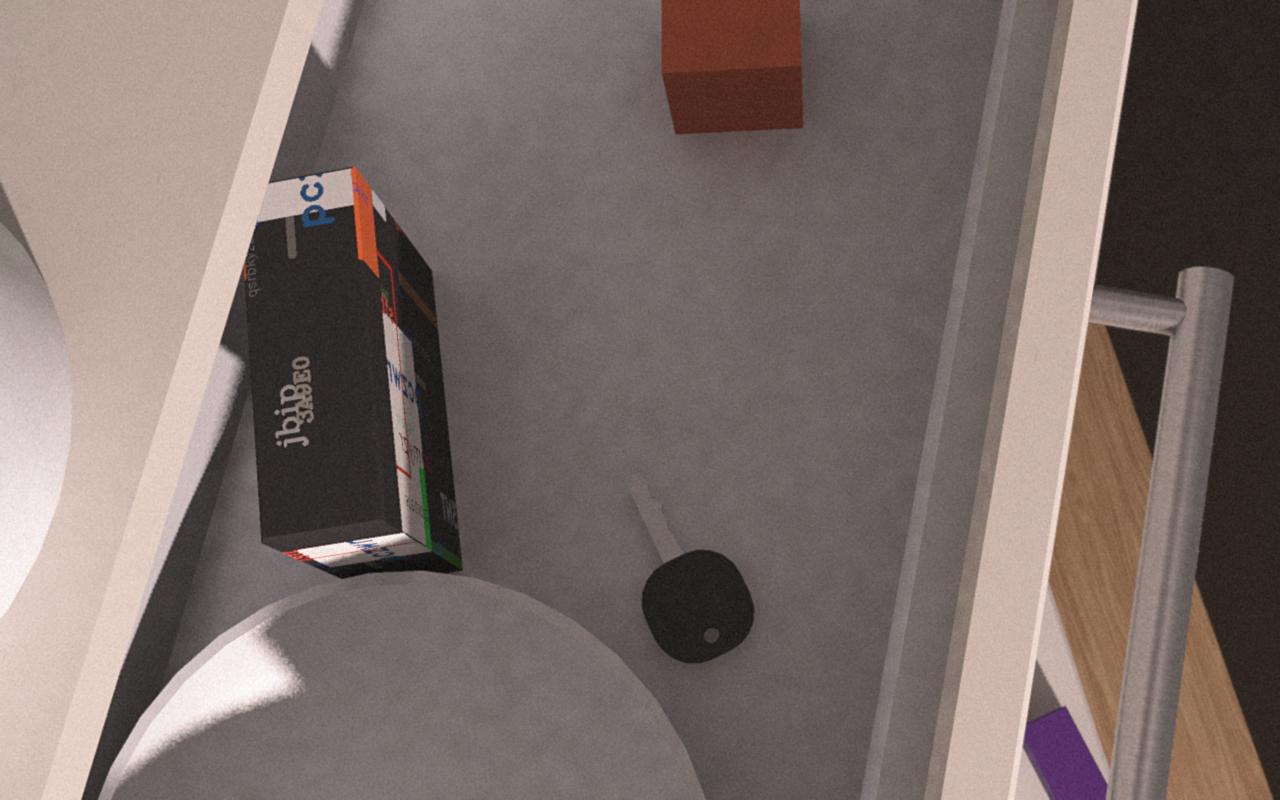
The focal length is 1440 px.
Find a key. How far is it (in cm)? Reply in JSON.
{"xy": [690, 592], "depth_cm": 35.6}
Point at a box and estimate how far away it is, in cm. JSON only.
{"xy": [347, 384], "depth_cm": 31.1}
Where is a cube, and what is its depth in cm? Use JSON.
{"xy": [732, 65], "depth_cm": 35.8}
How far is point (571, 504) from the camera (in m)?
0.370
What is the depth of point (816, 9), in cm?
39.8
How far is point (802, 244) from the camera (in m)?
0.381
